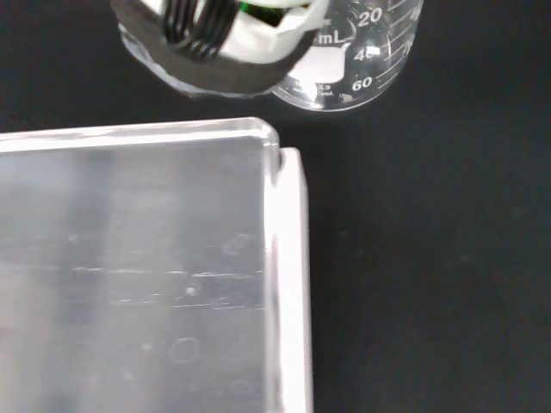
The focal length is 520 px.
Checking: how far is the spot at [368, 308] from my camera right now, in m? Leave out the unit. 0.250
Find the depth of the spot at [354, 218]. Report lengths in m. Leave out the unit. 0.267
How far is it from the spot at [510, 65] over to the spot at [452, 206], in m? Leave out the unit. 0.091
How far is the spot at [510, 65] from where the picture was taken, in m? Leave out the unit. 0.291
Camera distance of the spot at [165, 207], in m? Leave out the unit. 0.269
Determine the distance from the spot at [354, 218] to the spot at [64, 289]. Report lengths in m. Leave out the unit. 0.147
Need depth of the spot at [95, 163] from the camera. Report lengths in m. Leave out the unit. 0.284
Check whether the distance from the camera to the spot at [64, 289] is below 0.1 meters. no
